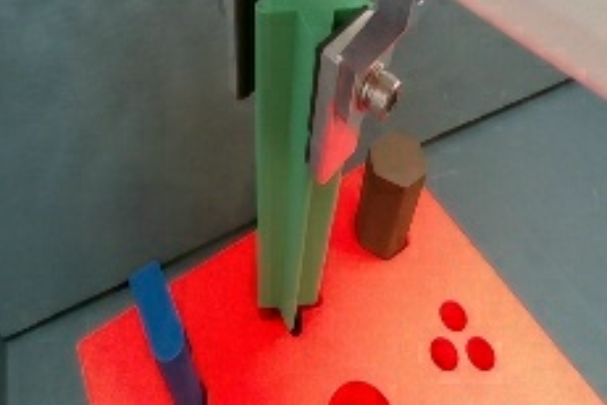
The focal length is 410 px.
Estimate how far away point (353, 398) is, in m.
0.227
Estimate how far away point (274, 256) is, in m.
0.197
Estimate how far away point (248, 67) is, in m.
0.149
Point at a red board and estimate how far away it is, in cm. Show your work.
Location: (458, 395)
Opposite edges: (80, 351), (558, 351)
Size in pixels = 558 - 80 = 478 px
Physical size ~ 26.4 cm
Depth = focal length * physical size / size in pixels = 410 * 26.4 / 478 = 22.6 cm
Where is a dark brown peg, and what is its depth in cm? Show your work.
Location: (395, 172)
Opposite edges: (361, 190), (415, 201)
Size in pixels = sqrt((415 - 361)**2 + (201 - 190)**2) = 55 px
Physical size ~ 3.0 cm
Depth = focal length * physical size / size in pixels = 410 * 3.0 / 55 = 22.4 cm
